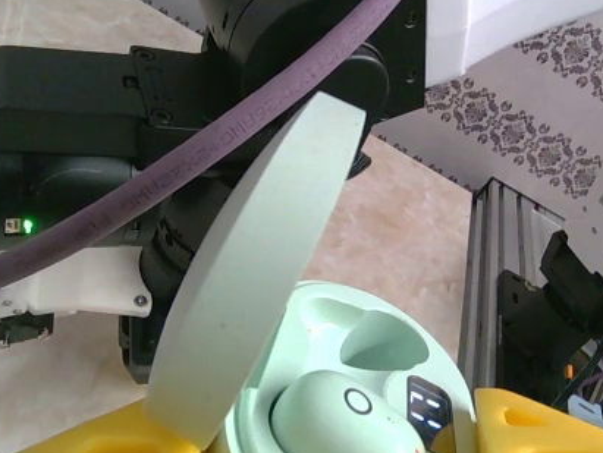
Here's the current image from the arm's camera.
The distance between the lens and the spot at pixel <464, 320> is 54.7 cm.
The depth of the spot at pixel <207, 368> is 6.9 cm.
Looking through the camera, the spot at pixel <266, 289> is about 6.9 cm away.
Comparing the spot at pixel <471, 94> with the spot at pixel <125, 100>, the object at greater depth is the spot at pixel <471, 94>.
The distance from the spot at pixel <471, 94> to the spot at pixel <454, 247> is 23.9 cm.
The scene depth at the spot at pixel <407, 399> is 8.4 cm.
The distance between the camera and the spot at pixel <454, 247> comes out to 62.8 cm.
